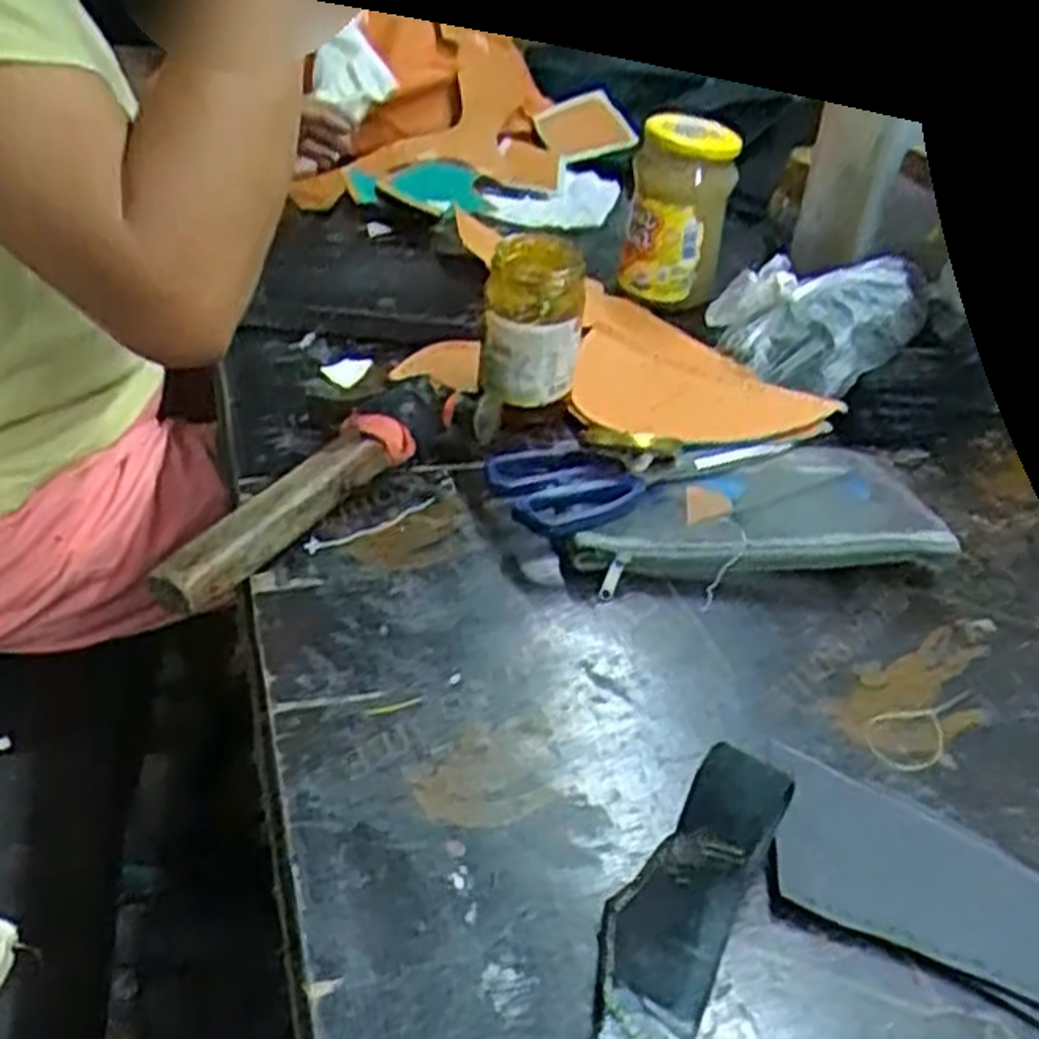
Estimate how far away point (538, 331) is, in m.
0.609
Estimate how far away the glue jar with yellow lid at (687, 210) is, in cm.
78.2
